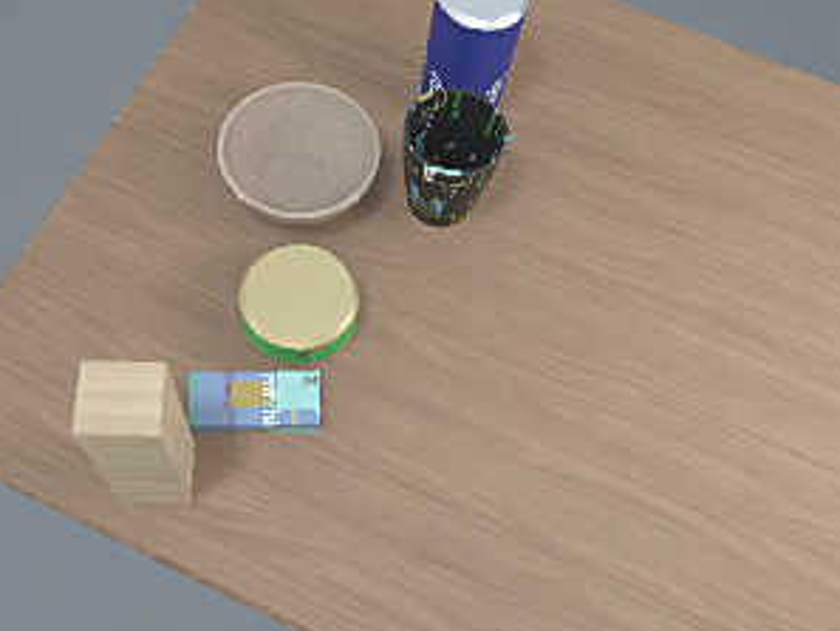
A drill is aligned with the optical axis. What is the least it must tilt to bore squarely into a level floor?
27 degrees.

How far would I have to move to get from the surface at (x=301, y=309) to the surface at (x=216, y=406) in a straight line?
9cm.

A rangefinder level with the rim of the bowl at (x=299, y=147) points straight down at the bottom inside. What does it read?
4cm.

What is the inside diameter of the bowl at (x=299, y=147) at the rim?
11cm.

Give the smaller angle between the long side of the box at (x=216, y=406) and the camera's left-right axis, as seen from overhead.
4 degrees.

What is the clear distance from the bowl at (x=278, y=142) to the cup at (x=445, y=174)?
2cm.

